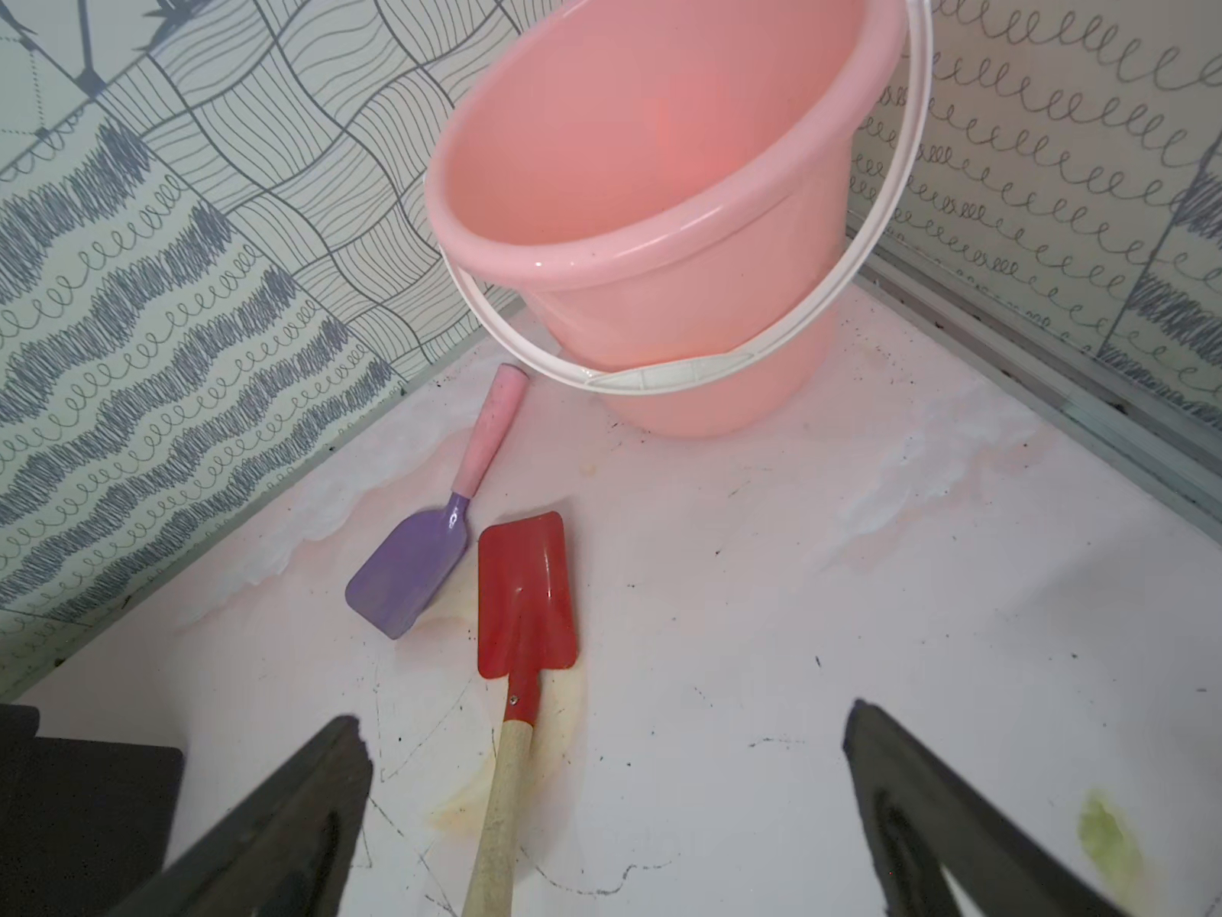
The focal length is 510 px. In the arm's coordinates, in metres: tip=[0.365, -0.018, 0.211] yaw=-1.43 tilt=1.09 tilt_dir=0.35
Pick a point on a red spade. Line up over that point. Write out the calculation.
Red spade: at (524, 604)
Going straight down, the gripper lands at: (754, 786)
Gap right in the picture ≈ -0.125 m
Gap up in the picture ≈ 0.090 m
Picture right, in the arm's axes = (cos(yaw), sin(yaw)) = (cos(-1.43), sin(-1.43)) = (0.140, -0.990)
Picture up, in the arm's axes = (-sin(yaw), cos(yaw)) = (0.990, 0.140)
Move = gap right × picture right + gap up × picture up = -0.125 × (0.140, -0.990) + 0.090 × (0.990, 0.140) = (0.072, 0.136) m
Goal = tip + move = (0.365, -0.018) + (0.072, 0.136) = (0.437, 0.118) m
Distance to move = √(0.072² + 0.136²) = 0.154 m
Already lined up (within 0.02 m)? 0.154 ≥ 0.02, so no
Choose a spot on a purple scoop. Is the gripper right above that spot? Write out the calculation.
Purple scoop: at (413, 571)
Going straight down, the gripper lands at: (754, 786)
Gap right in the picture ≈ -0.214 m
Gap up in the picture ≈ 0.121 m
Picture right, in the arm's axes = (cos(yaw), sin(yaw)) = (cos(-1.43), sin(-1.43)) = (0.140, -0.990)
Picture up, in the arm's axes = (-sin(yaw), cos(yaw)) = (0.990, 0.140)
Move = gap right × picture right + gap up × picture up = -0.214 × (0.140, -0.990) + 0.121 × (0.990, 0.140) = (0.090, 0.229) m
Goal = tip + move = (0.365, -0.018) + (0.090, 0.229) = (0.455, 0.211) m
Distance to move = √(0.090² + 0.229²) = 0.246 m
Lined up (within 0.02 m)? 0.246 ≥ 0.02, so no
